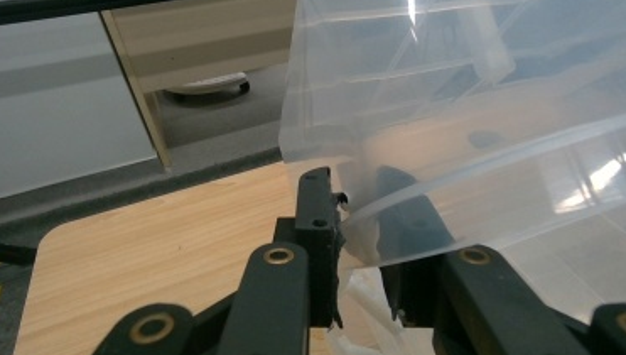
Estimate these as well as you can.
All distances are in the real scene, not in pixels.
### What is the direct line distance between the spot at (118,70) and the spot at (51,125)? Reply in plain English.
The spot at (118,70) and the spot at (51,125) are 0.29 m apart.

### Give me the range from the camera to the spot at (51,125). Reply in plain English.
Along the camera's viewing axis, the spot at (51,125) is 1.21 m out.

### In this picture, how far from the camera is the spot at (528,325)? Reply in plain English.
From where the picture was taken, the spot at (528,325) is about 0.05 m away.

